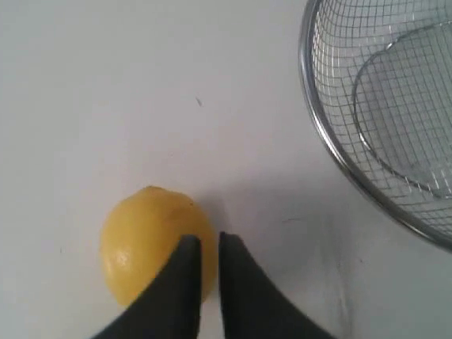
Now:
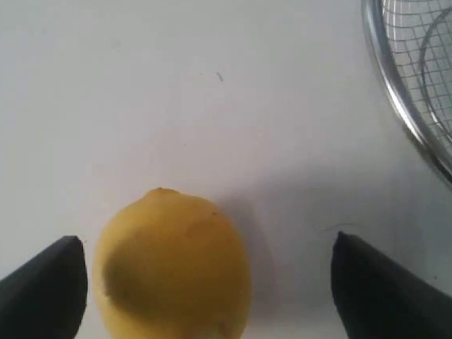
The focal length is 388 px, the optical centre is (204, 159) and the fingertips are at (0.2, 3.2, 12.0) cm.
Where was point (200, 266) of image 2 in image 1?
[177, 239]
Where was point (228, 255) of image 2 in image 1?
[199, 232]
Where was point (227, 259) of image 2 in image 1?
[198, 235]
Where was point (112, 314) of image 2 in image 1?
[111, 273]
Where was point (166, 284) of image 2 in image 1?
[151, 251]
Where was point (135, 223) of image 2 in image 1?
[130, 211]
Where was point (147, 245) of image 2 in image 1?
[139, 226]
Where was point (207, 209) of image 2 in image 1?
[185, 201]
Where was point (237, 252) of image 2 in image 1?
[207, 230]
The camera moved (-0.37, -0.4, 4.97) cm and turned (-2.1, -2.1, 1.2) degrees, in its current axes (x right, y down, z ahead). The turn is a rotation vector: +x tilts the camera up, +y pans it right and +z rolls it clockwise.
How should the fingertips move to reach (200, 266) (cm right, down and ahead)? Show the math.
Same point in image 1: (177, 239)
Lens distortion: small
With the camera's turn undone = (177, 239) rotated by (2.1, 2.1, -1.2) degrees = (193, 225)
Parallax in y = 225 − 266 = -41 px
Pixels from centre = 225 − 159 = 66 px
Depth = (focal length × move down − pixels from centre × move ahead) / parallax = (388 × (-0.4) − 66 × 4.97) / (-41) = (-155.2 − 328.02) / (-41) = -483.22 / (-41) = 11.8 cm
Right of the camera = (x − centre x) × depth / focal length = (200 − 204) × 11.8 / 388 = -0.1 cm
Down from the camera = (y − centre y) × depth / focal length = (266 − 159) × 11.8 / 388 = 3.3 cm
From the fingertips = (right, down, depth) − fingertips = (-0.1, 3.3, 11.8) − (0.2, 3.2, 12.0) = (-0.3, 0.1, -0.2) cm
Between the fingers? yes
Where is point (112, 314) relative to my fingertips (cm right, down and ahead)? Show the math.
Same point in image 1: (111, 273)
Lens distortion: small
With the camera's turn undone = (111, 273) rotated by (2.1, 2.1, -1.2) degrees = (129, 259)
Parallax in y = 259 − 314 = -55 px
Pixels from centre = 259 − 159 = 100 px
Depth = (focal length × move down − pixels from centre × move ahead) / parallax = (388 × (-0.4) − 100 × 4.97) / (-55) = (-155.2 − 497) / (-55) = -652.2 / (-55) = 11.9 cm
Right of the camera = (x − centre x) × depth / focal length = (112 − 204) × 11.9 / 388 = -2.8 cm
Down from the camera = (y − centre y) × depth / focal length = (314 − 159) × 11.9 / 388 = 4.8 cm
From the fingertips = (right, down, depth) − fingertips = (-2.8, 4.8, 11.9) − (0.2, 3.2, 12.0) = (-3.0, 1.6, -0.1) cm
Between the fingers? maybe
